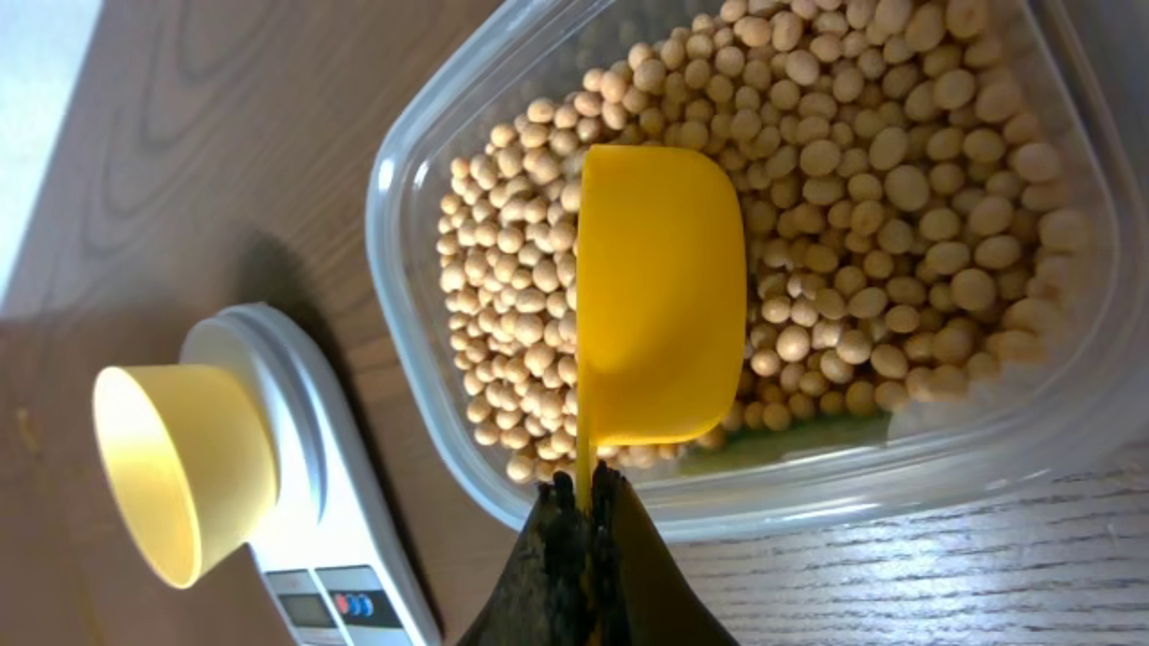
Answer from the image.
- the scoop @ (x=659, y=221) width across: 3 cm
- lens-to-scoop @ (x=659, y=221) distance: 11 cm
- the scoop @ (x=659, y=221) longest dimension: 6 cm
